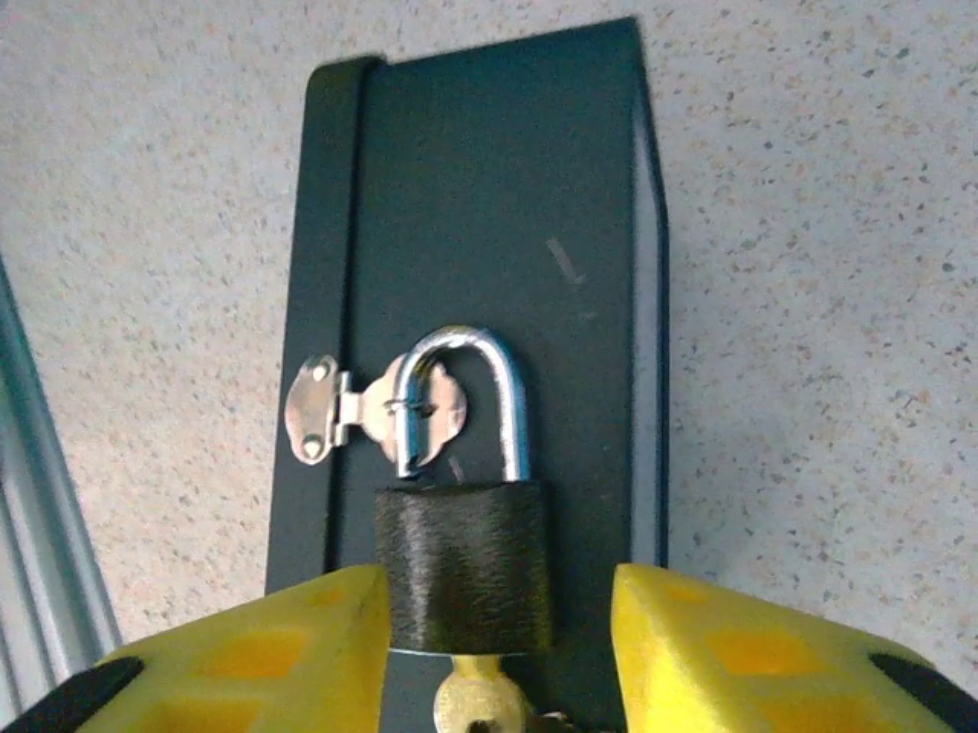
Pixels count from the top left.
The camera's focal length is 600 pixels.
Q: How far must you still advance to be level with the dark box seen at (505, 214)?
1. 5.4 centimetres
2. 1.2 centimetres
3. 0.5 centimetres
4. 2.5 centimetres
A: 1
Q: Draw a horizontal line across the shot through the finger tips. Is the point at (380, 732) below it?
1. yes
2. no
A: 1
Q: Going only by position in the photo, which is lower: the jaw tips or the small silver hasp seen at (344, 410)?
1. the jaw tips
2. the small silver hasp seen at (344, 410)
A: 1
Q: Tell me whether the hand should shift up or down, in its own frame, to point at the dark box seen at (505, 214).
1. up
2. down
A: 1
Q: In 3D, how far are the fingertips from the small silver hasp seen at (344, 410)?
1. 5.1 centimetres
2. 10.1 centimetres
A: 1
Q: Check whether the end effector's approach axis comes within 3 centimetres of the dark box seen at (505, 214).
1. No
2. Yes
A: 1
